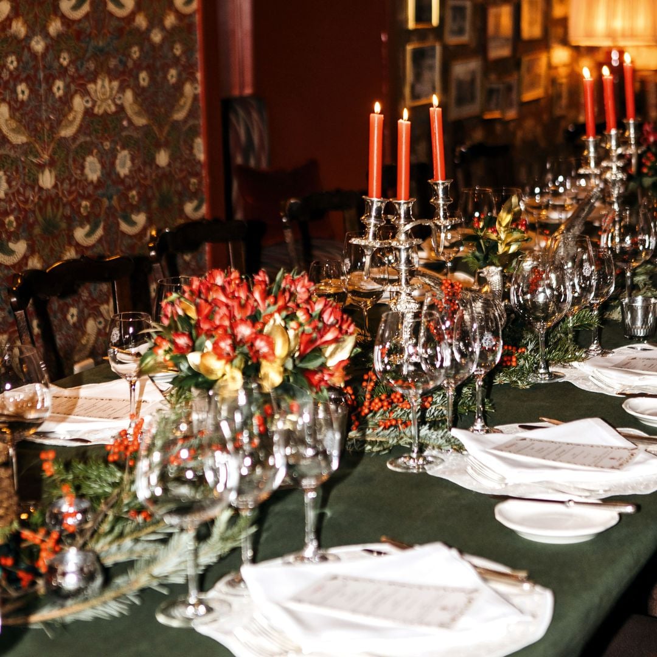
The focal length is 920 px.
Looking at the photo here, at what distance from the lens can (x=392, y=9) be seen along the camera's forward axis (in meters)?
5.28

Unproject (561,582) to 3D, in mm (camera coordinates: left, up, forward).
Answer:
(-260, -283, 1026)

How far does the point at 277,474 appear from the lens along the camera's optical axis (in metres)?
1.00

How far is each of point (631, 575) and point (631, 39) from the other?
6549mm

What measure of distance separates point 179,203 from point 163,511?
309cm

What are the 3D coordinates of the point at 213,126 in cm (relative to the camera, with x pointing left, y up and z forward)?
(50, 89, 404)

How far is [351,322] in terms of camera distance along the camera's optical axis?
4.45 feet

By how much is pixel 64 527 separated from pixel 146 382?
708 mm

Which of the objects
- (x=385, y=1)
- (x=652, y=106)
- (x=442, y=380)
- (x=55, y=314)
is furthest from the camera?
(x=652, y=106)

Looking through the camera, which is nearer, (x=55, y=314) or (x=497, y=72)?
(x=55, y=314)

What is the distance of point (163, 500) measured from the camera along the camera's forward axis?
37.8 inches

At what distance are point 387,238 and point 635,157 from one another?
1.84 metres

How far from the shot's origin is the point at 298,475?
1052 mm

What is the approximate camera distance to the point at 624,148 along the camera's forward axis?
267 cm

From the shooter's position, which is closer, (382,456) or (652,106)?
(382,456)

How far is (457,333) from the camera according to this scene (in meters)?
1.38

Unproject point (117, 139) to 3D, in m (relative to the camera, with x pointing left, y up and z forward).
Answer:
(0.81, 0.73, 3.55)

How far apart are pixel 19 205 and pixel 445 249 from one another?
1751 millimetres

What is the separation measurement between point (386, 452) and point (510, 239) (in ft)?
2.61

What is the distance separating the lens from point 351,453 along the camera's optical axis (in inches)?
55.6

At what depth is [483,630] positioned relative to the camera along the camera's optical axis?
887mm

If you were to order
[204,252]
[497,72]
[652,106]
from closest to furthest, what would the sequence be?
1. [204,252]
2. [497,72]
3. [652,106]

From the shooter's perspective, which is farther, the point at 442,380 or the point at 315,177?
the point at 315,177
